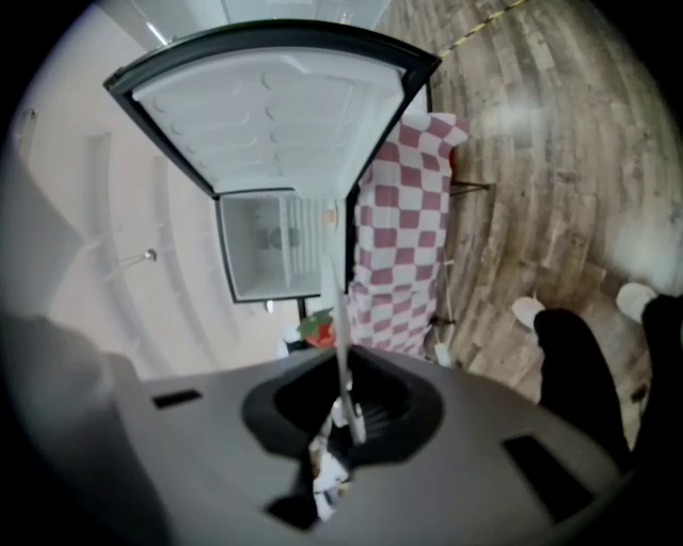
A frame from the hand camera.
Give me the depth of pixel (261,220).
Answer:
Close to 64.2 cm.
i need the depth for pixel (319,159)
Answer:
Estimated at 31.8 cm.
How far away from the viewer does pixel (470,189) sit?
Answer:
The depth is 72.7 cm.
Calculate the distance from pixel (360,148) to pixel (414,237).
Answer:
Looks like 34.3 cm.
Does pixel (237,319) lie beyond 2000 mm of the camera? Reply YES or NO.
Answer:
YES
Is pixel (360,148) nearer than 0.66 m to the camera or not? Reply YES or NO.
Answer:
YES
